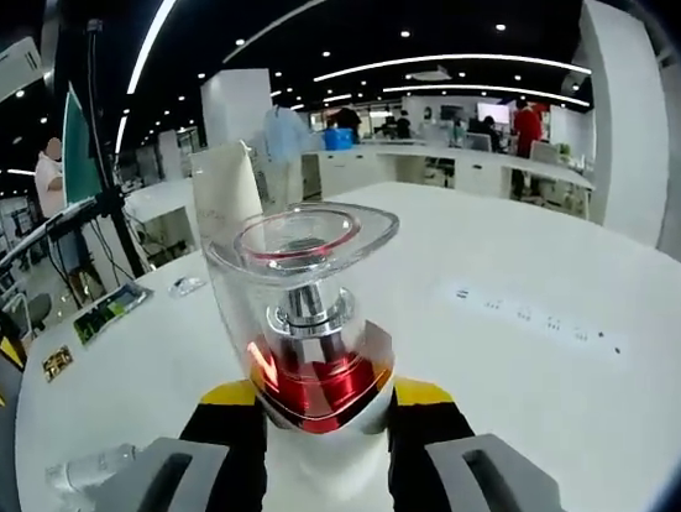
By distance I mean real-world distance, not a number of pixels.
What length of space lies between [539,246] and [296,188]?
349.0 centimetres

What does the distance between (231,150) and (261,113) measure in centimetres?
500.4

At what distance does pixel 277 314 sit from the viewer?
0.065m

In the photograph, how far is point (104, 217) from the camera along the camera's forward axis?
0.459 m

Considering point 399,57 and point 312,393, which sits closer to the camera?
point 312,393

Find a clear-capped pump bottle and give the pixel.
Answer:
(305, 334)

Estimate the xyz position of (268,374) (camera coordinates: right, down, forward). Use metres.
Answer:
(-0.021, 0.035, 0.070)

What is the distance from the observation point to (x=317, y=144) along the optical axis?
3.200 metres

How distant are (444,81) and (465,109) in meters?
0.914

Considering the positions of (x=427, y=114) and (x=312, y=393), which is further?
(x=427, y=114)

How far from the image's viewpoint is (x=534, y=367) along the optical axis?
17.5 cm

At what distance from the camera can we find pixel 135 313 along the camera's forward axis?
29.8cm

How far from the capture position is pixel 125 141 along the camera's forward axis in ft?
12.144

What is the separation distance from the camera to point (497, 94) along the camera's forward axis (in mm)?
3990

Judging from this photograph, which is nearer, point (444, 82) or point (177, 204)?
point (177, 204)

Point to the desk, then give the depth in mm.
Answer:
[522,346], 202 mm

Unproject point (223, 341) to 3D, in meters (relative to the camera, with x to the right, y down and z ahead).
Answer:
(-0.125, 0.091, 0.248)

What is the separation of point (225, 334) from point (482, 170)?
81.16 inches

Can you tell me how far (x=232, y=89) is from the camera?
363.9cm
